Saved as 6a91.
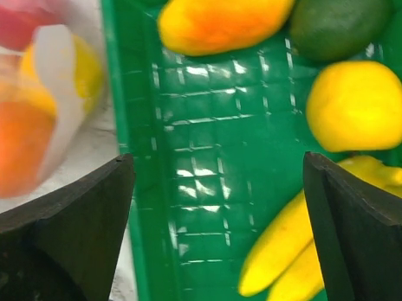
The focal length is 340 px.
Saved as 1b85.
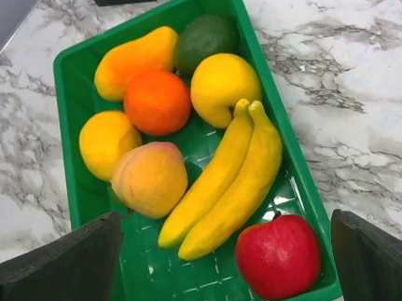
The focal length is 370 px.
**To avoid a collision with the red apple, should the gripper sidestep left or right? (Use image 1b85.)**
left

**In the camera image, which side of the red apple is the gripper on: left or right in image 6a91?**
right

